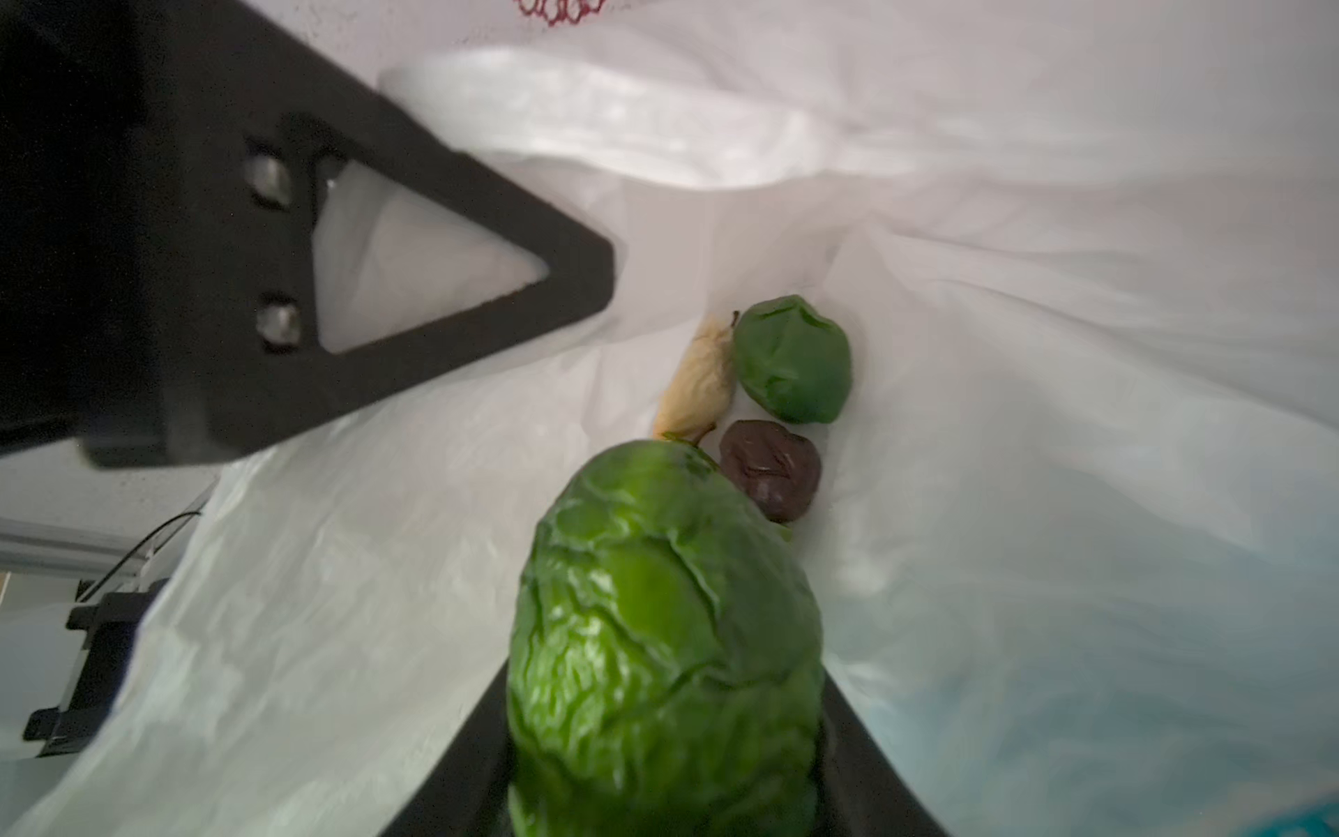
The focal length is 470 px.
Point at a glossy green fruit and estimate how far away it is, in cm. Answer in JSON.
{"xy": [792, 350], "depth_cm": 26.6}
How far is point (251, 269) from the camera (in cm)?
6.7
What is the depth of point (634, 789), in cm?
6.2
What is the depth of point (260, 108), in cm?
6.3
